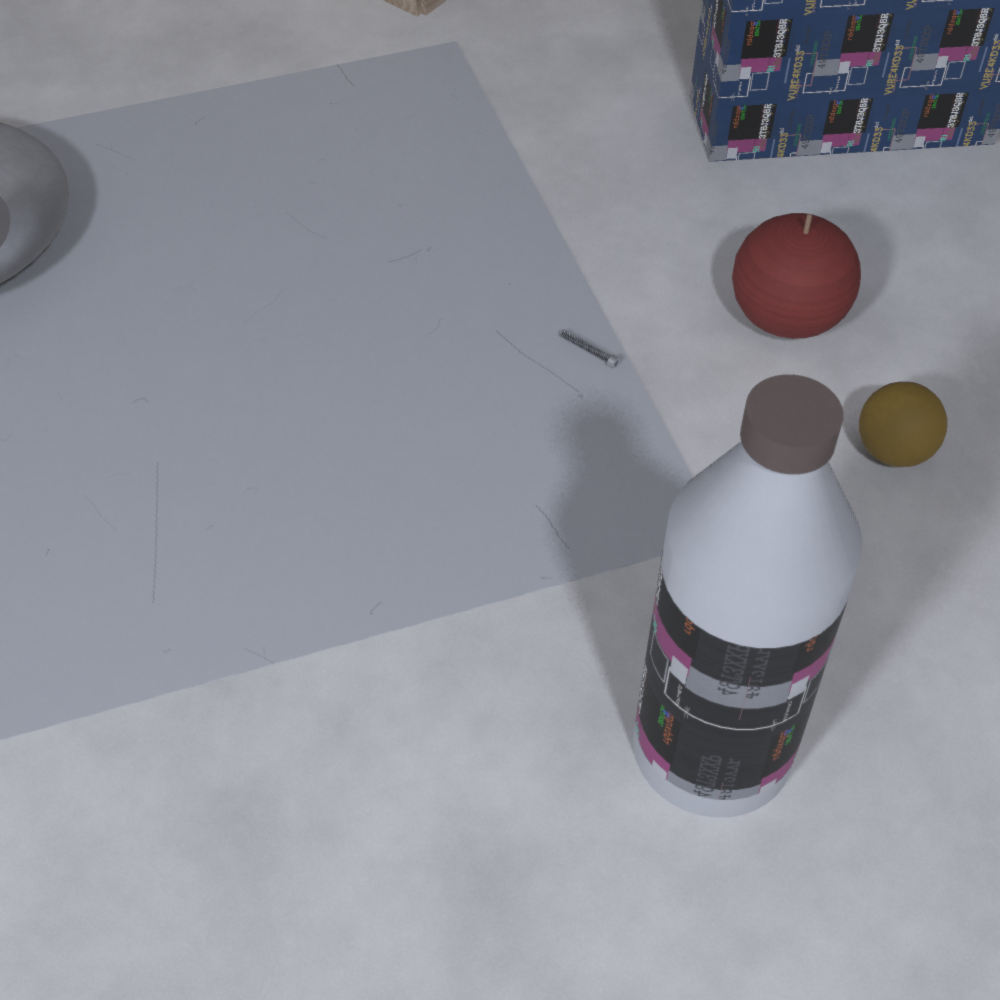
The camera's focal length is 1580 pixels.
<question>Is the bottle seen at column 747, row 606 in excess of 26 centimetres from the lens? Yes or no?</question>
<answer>yes</answer>
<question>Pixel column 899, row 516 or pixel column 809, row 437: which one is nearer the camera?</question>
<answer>pixel column 809, row 437</answer>
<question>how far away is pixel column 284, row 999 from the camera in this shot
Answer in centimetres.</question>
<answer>approximately 58 centimetres</answer>
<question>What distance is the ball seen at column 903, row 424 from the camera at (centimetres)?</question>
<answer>approximately 71 centimetres</answer>
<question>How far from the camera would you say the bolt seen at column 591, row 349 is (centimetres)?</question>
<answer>approximately 78 centimetres</answer>
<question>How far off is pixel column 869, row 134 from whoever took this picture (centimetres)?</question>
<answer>approximately 87 centimetres</answer>
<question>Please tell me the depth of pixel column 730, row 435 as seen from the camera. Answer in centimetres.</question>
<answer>approximately 75 centimetres</answer>
